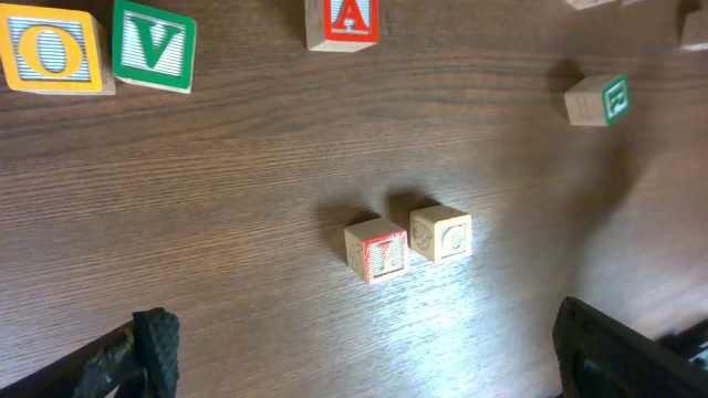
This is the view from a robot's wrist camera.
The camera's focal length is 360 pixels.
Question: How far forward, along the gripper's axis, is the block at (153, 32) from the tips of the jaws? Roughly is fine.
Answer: 9 cm.

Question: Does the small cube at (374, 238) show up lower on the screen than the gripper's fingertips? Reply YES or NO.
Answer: NO.

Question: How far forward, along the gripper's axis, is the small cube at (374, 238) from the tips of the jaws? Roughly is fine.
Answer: 11 cm.

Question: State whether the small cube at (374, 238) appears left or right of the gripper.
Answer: Right, no doubt.

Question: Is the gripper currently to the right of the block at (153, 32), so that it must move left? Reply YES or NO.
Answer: YES

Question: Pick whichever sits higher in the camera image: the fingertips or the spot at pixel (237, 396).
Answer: The fingertips are higher in the camera image.

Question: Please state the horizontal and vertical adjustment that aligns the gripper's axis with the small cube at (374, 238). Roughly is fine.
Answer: Move the gripper 1 cm right and 4 cm down.

